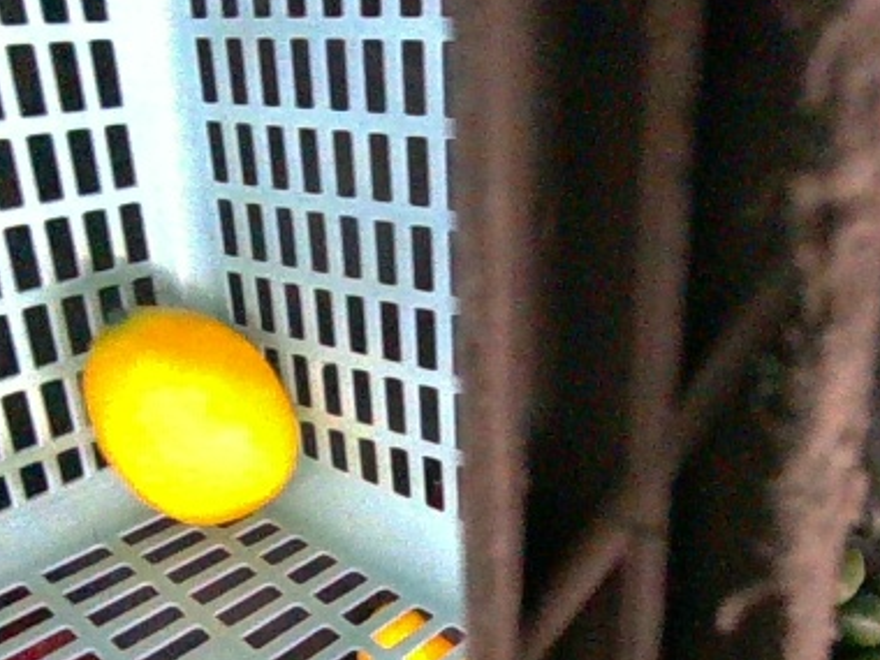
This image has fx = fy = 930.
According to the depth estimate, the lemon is 11.2 inches from the camera.
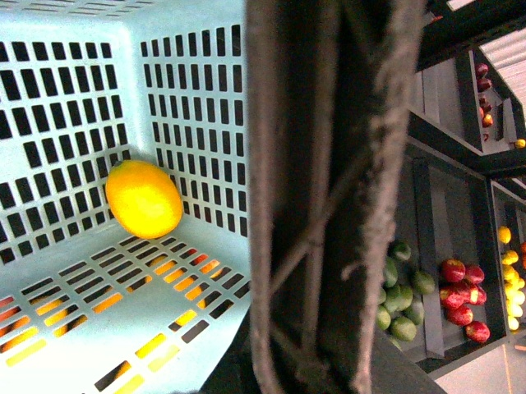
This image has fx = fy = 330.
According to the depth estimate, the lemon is 11.1 inches from the camera.
